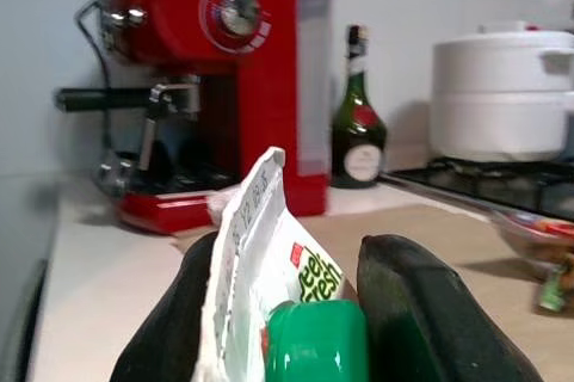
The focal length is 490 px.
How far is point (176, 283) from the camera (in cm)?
7.3
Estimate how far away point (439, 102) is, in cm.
69.9
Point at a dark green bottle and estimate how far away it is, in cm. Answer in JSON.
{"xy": [357, 125], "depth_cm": 70.3}
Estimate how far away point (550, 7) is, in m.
0.93
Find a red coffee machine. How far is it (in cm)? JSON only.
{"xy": [233, 42], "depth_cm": 49.0}
